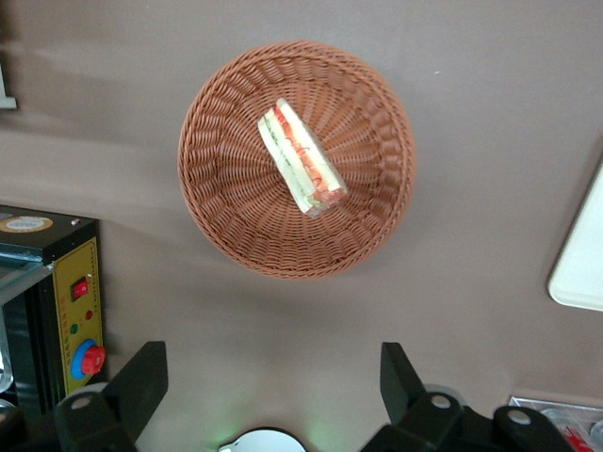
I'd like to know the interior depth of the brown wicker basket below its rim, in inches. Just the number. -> 1.7
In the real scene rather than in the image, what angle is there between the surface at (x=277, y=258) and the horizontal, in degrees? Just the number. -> 58
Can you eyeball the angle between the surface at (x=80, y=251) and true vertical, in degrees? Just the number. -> 2
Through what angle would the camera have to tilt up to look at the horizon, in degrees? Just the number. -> 71
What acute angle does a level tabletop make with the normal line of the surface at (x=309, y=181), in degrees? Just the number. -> 48
